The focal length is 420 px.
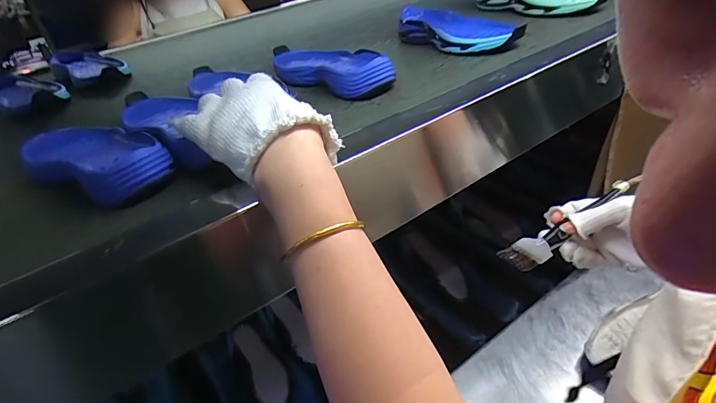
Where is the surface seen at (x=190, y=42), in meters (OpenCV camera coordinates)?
(-0.398, -0.377, 0.998)

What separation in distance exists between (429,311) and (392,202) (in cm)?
26.7

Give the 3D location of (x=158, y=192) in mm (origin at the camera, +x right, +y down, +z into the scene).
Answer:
(-167, -8, 351)

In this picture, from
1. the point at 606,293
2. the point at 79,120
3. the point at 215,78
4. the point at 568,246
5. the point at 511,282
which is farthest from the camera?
the point at 511,282

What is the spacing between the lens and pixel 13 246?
1.076 ft

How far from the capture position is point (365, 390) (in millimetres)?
230

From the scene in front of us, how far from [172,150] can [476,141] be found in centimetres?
42.8

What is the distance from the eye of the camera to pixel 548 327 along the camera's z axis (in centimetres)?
67.7

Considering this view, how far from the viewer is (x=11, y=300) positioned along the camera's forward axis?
0.27 metres

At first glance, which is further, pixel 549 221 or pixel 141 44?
pixel 141 44

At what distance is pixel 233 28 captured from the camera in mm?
1024

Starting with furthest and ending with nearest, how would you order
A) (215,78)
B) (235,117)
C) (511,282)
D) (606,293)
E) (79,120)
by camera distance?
(511,282)
(606,293)
(79,120)
(215,78)
(235,117)

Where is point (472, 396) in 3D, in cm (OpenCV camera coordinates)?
(16.4, 28.1, 60.3)

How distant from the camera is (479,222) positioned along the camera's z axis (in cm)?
92.5

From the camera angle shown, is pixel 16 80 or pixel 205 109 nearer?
pixel 205 109

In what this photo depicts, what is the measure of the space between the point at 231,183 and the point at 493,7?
602mm

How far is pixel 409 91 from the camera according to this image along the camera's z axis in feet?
1.55

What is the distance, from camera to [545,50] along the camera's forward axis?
1.689 ft

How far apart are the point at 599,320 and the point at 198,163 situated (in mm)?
636

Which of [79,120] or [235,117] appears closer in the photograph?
[235,117]

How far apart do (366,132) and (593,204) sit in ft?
0.96

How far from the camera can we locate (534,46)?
1.747 feet

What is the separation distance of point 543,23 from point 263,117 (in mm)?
492
